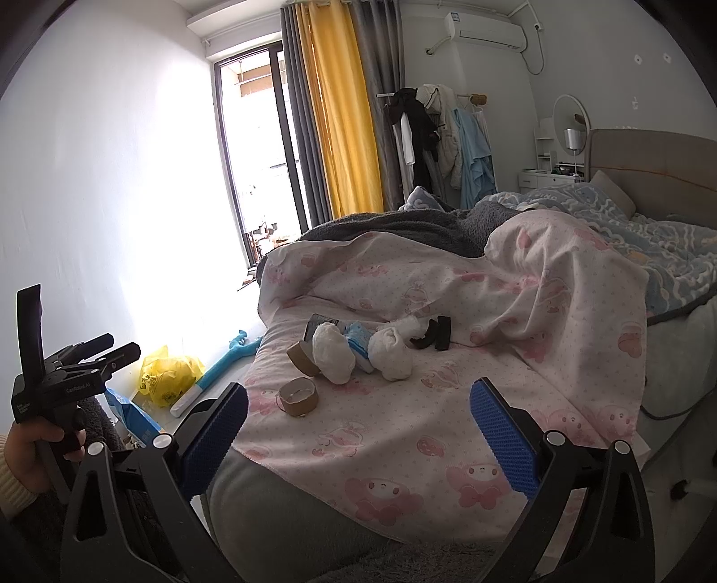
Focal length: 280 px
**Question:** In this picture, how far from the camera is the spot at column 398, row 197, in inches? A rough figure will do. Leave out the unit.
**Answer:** 78

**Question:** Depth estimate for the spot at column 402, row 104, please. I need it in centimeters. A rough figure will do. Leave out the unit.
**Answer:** 158

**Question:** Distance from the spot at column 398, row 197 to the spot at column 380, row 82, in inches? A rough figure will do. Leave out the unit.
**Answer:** 40

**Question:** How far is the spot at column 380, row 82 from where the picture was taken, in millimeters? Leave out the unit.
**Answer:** 1681

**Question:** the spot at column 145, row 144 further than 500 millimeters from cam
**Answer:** Yes

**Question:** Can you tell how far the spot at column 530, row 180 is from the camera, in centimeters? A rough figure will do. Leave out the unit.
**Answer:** 193

